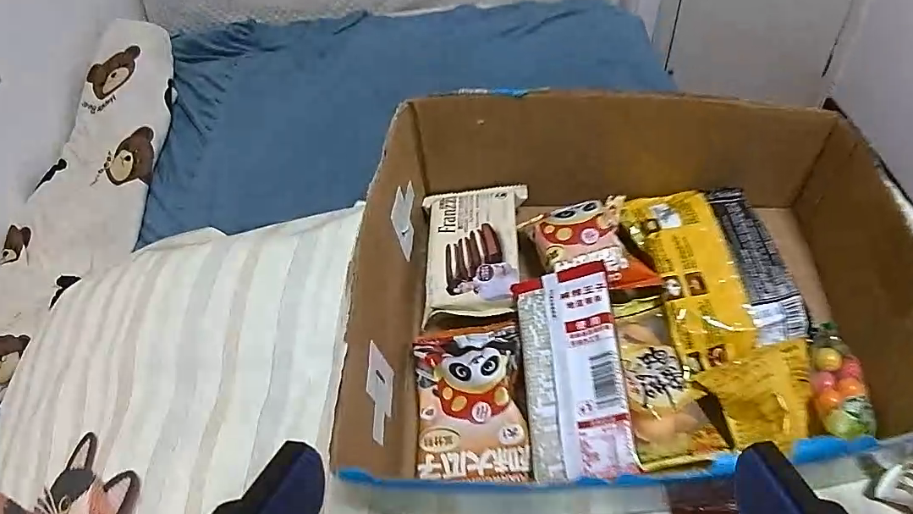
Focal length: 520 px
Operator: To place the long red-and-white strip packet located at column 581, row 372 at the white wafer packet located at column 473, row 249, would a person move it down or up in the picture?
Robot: up
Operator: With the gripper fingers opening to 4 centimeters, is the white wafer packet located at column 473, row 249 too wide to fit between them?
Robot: yes
